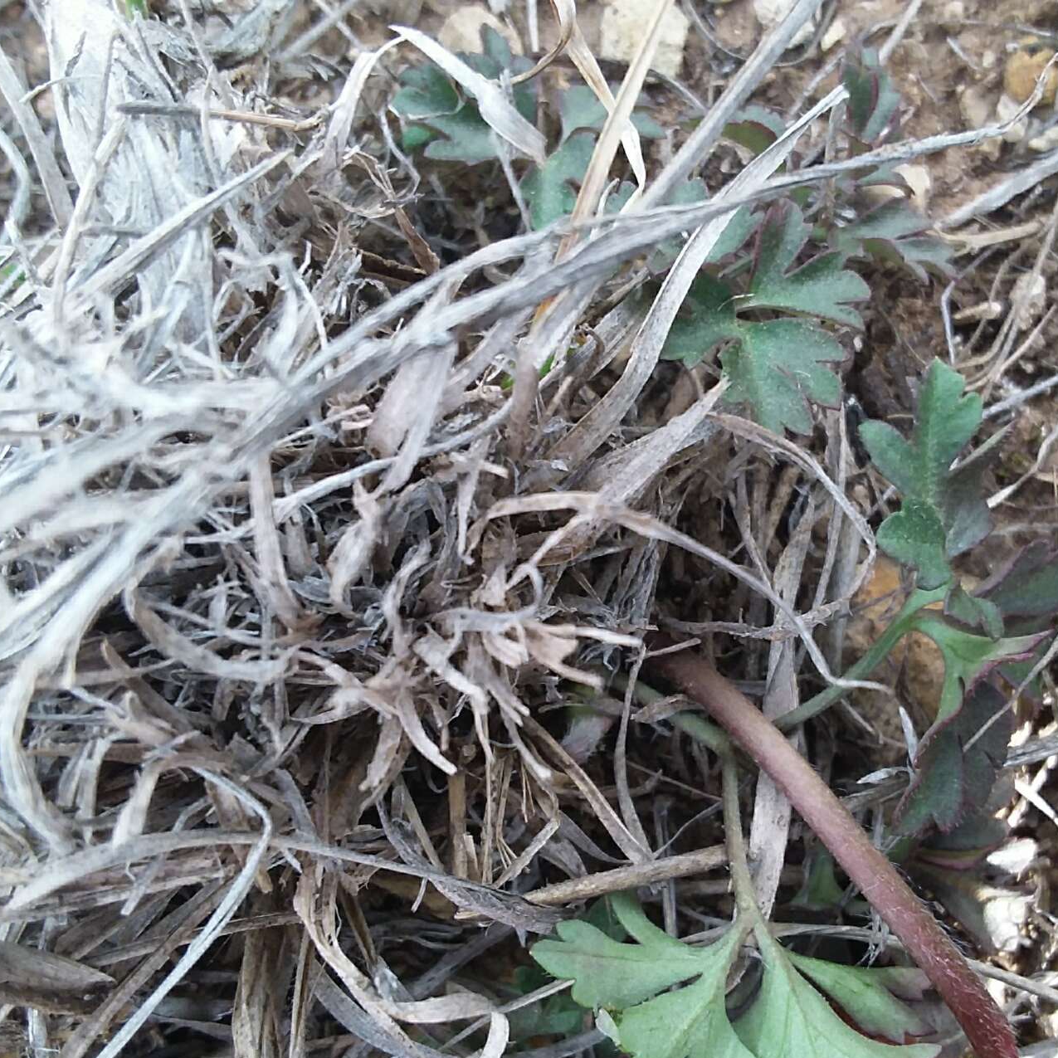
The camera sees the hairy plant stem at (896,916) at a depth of 10.5 cm.
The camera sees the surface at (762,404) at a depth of 10.4 cm.
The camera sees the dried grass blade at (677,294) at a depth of 10.1 cm.
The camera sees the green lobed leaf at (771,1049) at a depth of 10.5 cm.
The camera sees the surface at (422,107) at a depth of 11.5 cm.
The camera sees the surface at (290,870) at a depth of 10.5 cm.
